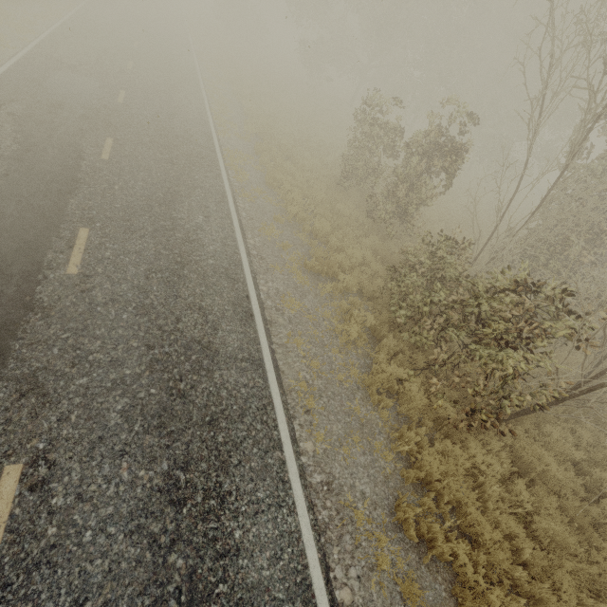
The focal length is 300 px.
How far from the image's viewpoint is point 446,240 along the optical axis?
28.1 feet

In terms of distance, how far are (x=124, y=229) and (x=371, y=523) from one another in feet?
26.2

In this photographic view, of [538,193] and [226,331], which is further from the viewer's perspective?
[538,193]

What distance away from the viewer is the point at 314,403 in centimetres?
590

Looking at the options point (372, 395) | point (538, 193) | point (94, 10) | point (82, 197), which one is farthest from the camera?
point (538, 193)

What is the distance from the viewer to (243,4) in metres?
34.9

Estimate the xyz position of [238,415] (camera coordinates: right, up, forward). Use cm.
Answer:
(-112, -194, 524)

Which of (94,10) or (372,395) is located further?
(94,10)

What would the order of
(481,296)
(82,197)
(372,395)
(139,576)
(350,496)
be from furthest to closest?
(82,197) → (372,395) → (481,296) → (350,496) → (139,576)

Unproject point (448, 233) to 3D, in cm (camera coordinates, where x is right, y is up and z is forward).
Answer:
(742, 358, 1558)

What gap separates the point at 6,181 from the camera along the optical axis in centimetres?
701

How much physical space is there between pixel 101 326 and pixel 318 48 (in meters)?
31.2

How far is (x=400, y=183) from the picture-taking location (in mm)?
11117

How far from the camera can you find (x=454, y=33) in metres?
23.3

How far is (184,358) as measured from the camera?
5.57m

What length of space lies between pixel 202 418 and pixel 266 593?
241 cm

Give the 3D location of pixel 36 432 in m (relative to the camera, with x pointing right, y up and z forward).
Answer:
(-3.56, -1.72, 4.05)

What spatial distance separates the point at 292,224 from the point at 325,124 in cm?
1468

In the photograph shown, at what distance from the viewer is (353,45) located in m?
29.6

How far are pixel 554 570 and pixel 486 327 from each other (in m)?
4.34

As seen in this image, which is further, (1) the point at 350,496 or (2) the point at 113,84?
(2) the point at 113,84

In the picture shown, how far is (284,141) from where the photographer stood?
1509 cm
